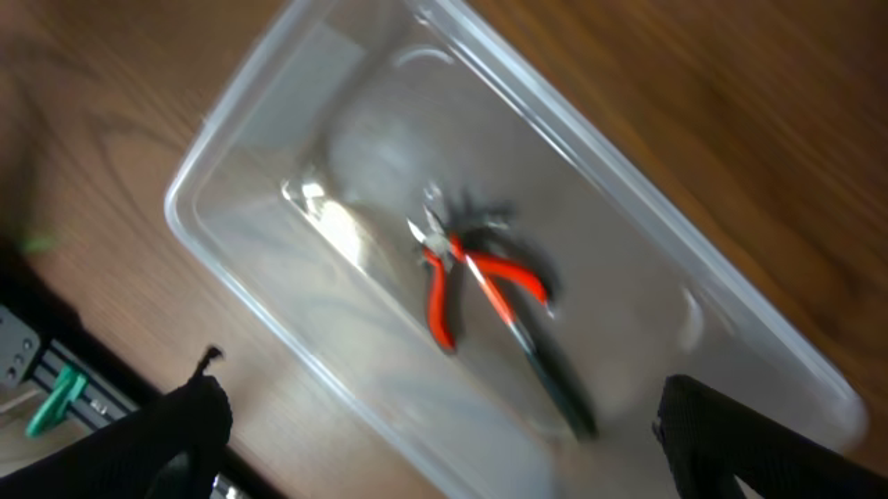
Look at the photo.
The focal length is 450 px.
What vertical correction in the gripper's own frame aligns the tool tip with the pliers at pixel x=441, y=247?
down by 2.0in
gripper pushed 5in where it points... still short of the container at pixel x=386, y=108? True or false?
true
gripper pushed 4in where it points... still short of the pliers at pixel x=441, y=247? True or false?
true
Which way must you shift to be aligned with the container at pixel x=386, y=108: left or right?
left
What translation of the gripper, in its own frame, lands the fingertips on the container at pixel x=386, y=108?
left by 1.5in; up by 1.2in; forward by 9.6in
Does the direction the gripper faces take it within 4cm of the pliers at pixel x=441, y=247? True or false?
false
